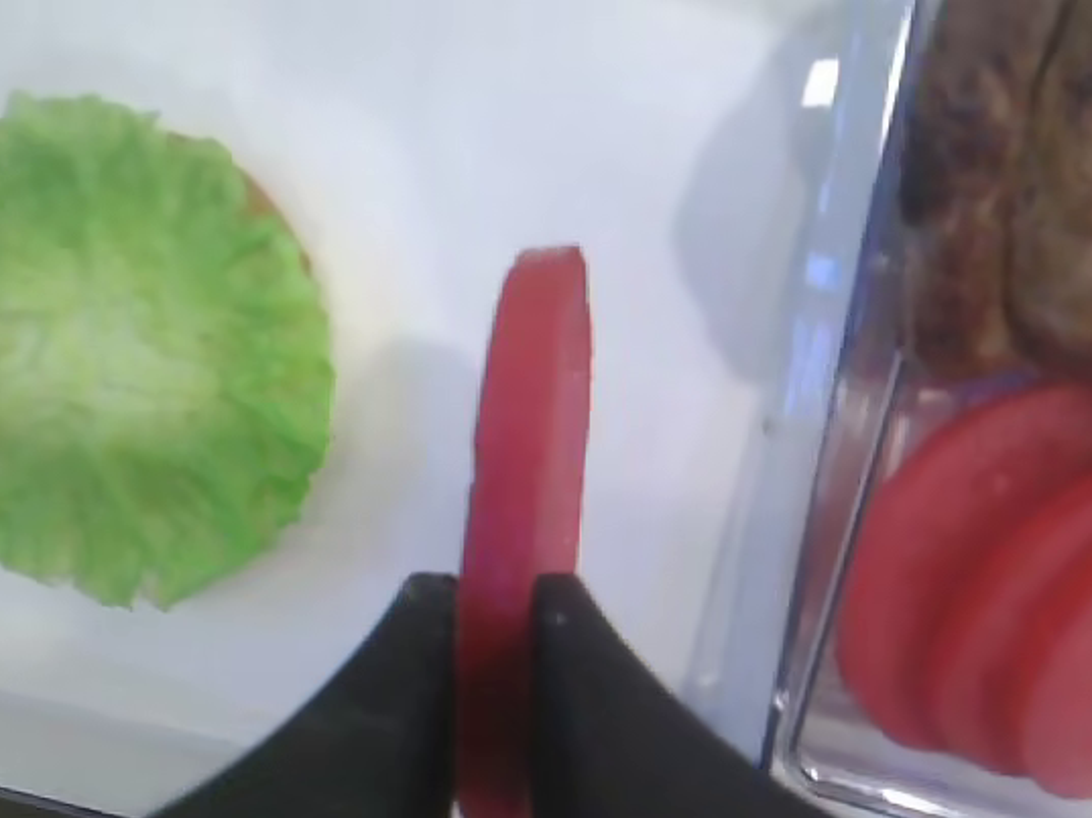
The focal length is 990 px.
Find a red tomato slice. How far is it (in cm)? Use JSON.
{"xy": [1013, 450], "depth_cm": 18.7}
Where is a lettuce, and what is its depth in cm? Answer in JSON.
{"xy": [96, 332], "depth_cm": 23.8}
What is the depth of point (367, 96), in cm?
23.6
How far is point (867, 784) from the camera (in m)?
0.25
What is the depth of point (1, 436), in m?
0.25
